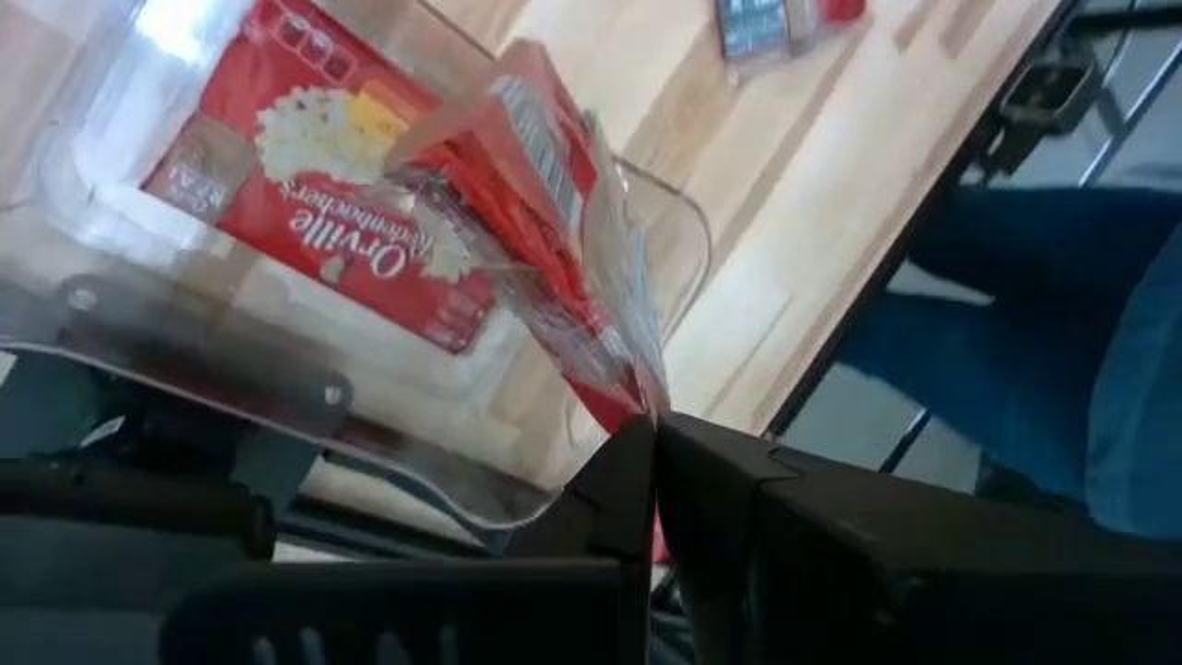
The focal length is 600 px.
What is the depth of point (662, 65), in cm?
33.5
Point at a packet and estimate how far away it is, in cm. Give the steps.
Pixel: (309, 108)
Opposite edges: (303, 273), (408, 75)
Apparent size = √((408 - 303)² + (273 - 75)²) = 224 px
Actual size ≈ 10.7 cm
Distance from the camera = focal length · actual size / apparent size = 600 · 10.7 / 224 = 28.7 cm
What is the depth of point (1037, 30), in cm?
45.1
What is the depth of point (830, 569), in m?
0.035
